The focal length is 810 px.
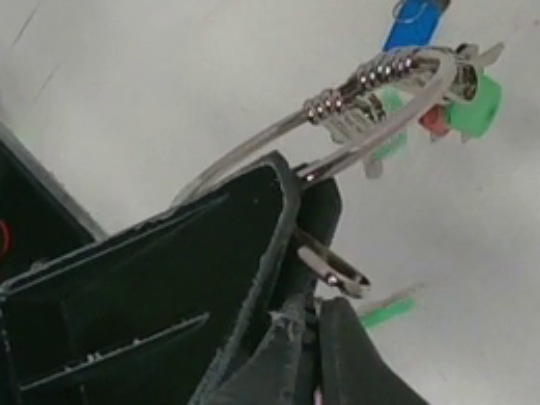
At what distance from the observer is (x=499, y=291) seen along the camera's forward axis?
0.410 m

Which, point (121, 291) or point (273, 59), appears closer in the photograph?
point (121, 291)

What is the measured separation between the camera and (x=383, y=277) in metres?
0.438

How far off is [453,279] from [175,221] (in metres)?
0.273

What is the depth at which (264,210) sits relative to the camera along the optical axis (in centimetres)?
16.6

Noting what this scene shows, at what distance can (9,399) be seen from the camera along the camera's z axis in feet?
0.617

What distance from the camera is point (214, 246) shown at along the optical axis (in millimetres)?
172

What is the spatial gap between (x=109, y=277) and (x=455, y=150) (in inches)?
10.87

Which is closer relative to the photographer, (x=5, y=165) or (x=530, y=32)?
(x=530, y=32)

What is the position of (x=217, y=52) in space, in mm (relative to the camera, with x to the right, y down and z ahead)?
(-31, -90, 492)

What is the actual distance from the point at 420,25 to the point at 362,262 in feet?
0.434

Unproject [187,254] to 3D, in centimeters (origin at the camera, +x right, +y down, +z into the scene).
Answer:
(-1.7, 1.1, 17.6)

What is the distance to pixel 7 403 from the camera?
0.188 m

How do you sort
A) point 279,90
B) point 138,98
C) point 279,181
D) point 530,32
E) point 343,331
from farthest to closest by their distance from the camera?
point 138,98
point 279,90
point 530,32
point 279,181
point 343,331

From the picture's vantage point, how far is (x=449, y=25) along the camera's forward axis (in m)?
0.430

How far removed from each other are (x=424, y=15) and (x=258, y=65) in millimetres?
103

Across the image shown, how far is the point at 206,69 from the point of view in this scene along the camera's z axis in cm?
49.4

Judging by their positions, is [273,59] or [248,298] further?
[273,59]

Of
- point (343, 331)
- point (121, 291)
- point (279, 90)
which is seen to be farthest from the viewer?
point (279, 90)

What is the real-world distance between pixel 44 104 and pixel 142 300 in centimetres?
39.5

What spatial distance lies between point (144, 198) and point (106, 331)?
1.067ft

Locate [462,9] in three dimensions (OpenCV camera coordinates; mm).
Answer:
(103, -103, 427)

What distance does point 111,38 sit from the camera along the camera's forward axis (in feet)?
1.730
